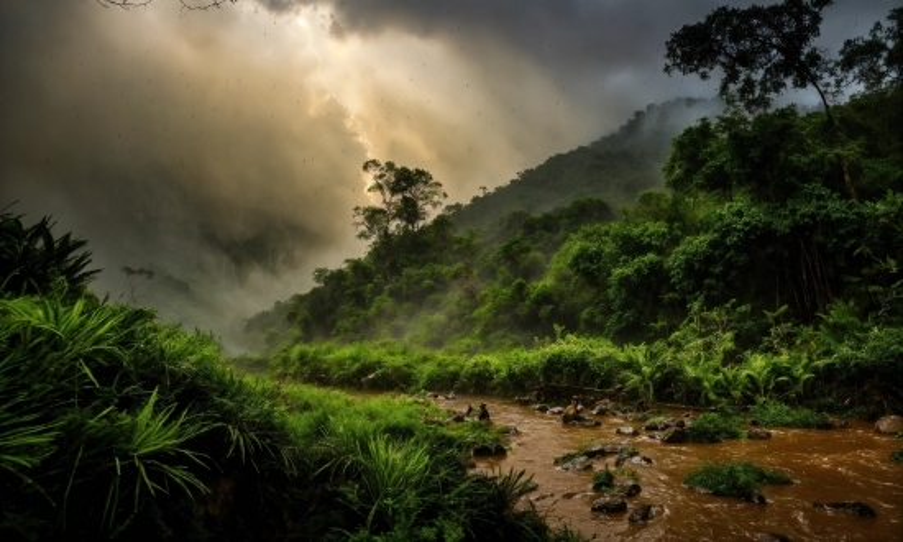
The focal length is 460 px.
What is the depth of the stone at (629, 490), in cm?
639.6
